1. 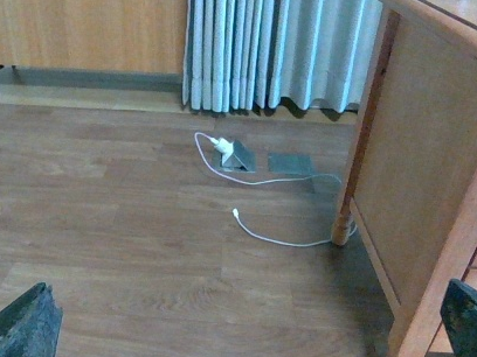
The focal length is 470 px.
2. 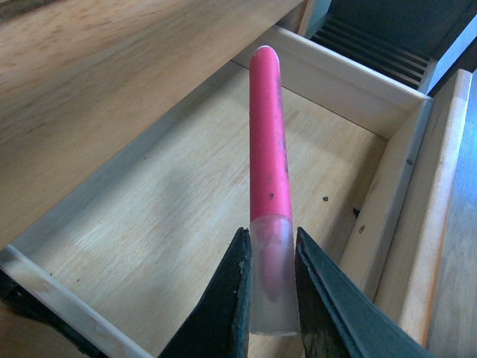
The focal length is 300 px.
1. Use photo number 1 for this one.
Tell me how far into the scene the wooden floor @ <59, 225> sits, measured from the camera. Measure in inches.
39.6
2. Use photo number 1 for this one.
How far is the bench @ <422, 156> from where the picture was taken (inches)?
24.7
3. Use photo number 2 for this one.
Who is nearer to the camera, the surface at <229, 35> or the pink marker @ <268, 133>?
pink marker @ <268, 133>
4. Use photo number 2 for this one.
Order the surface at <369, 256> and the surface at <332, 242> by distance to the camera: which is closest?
surface at <369, 256>
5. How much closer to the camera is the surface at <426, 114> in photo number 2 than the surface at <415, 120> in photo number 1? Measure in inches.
14.3
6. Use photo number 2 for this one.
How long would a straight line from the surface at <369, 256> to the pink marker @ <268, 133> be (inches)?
5.5
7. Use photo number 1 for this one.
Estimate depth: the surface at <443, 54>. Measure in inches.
22.9
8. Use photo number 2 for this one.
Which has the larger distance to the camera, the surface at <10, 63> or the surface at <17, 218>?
surface at <17, 218>
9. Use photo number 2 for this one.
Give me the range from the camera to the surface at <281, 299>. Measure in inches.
3.5
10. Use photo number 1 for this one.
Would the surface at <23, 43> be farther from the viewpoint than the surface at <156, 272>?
yes
